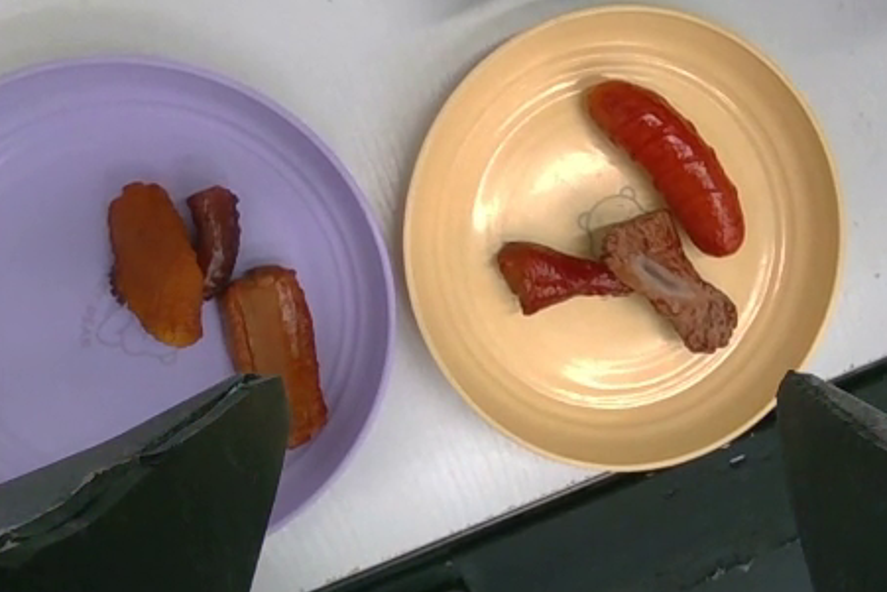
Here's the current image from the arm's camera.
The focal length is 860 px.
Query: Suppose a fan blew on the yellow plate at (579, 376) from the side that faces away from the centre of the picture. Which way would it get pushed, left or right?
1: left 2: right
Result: 1
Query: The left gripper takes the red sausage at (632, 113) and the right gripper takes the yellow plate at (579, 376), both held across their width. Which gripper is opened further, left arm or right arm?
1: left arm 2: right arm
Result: 2
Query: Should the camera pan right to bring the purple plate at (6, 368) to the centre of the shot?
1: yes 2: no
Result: 2
